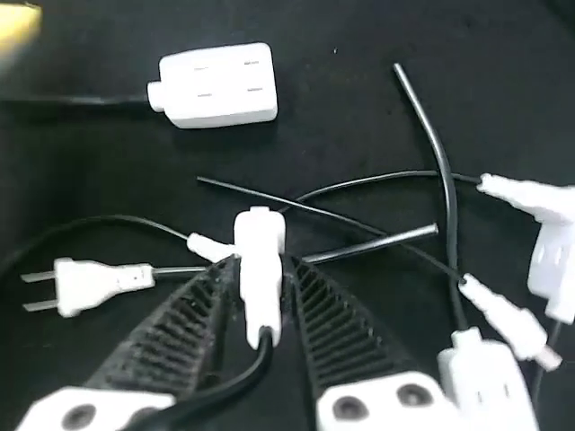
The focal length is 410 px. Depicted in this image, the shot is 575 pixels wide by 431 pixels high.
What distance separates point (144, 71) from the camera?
19.2cm

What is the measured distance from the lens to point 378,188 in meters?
0.19

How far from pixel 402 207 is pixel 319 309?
10.5cm

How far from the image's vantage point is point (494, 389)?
17.2cm

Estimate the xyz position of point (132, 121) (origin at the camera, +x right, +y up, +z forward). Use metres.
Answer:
(-0.070, 0.041, 0.190)

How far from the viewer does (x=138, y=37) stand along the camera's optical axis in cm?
19.3

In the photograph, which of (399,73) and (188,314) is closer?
(188,314)

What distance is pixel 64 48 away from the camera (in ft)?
0.63

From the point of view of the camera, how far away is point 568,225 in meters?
0.18

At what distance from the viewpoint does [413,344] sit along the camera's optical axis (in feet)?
0.63

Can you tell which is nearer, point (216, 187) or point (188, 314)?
point (188, 314)

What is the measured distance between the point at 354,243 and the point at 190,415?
0.422 feet

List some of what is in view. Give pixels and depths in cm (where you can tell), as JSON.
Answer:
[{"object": "white held plug", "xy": [259, 235], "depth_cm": 13.1}, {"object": "loose plug", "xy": [85, 283], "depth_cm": 17.9}, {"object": "black cord", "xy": [255, 373]}]

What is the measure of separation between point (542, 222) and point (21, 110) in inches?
9.73

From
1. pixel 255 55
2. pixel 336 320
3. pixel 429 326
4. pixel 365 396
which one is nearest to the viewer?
pixel 365 396

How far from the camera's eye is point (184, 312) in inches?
4.05

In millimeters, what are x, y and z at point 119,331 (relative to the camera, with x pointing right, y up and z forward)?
(-74, -55, 185)

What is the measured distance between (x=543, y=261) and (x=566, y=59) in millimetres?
102
